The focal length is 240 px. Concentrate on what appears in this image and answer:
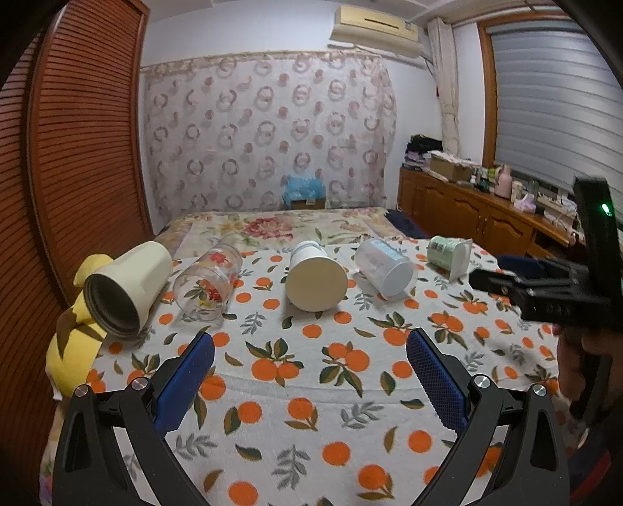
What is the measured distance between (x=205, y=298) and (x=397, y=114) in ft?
7.910

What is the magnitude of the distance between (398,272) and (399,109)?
2.311 meters

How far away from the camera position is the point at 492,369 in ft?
0.606

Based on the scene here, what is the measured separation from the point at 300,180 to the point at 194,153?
0.990 m

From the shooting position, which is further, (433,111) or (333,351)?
(433,111)

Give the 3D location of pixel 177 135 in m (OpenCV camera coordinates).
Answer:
(-1.170, -1.130, 1.633)

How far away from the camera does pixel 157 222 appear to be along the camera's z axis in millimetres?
1937

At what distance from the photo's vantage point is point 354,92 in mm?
1728

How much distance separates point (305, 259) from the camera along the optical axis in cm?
25.4

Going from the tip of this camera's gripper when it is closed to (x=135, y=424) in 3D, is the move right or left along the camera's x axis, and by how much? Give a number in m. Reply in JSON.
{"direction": "left", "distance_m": 0.050}

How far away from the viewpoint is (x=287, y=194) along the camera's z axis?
2.034 metres

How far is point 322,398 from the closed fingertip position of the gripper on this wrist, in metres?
0.094

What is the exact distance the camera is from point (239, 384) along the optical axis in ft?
0.624

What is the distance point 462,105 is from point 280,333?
8.063 ft

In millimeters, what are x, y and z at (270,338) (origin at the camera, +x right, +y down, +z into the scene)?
(-43, 78, 243)

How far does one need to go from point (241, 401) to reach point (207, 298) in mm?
125

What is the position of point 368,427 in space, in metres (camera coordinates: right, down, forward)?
(0.046, 0.130, 0.155)

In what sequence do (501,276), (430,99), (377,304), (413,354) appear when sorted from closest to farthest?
(413,354), (501,276), (377,304), (430,99)

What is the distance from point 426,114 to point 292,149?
145.1 cm

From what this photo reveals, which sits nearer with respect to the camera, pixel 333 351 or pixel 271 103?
pixel 333 351

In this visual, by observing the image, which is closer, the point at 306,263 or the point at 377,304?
the point at 306,263

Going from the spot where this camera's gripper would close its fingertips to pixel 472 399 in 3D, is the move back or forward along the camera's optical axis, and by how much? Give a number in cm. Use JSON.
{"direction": "back", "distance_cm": 7.2}

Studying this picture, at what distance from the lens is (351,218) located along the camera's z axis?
1.411m

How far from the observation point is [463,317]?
0.861 ft

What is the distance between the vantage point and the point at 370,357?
22.0 cm

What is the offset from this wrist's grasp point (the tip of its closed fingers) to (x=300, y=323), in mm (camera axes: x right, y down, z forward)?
(-13, 31, 134)

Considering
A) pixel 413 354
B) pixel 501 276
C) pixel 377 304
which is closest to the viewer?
pixel 413 354
